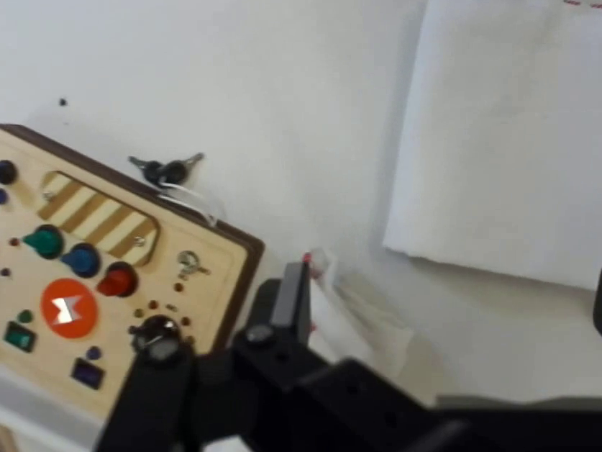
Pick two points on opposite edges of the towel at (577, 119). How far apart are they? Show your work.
True span: about 15.1 cm
Edges: (550, 281), (598, 4)
Span in the image = sqrt((598 - 550)^2 + (281 - 4)^2) = 281 px
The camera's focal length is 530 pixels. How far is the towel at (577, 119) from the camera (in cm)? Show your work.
Depth = focal length * true span / span in the image = 530 * 15.1 / 281 = 28.5 cm
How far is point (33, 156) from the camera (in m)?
0.334
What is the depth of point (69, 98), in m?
0.358
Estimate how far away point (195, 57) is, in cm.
33.5
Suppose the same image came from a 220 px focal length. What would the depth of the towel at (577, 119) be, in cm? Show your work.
Depth = focal length * true span / span in the image = 220 * 15.1 / 281 = 11.8 cm
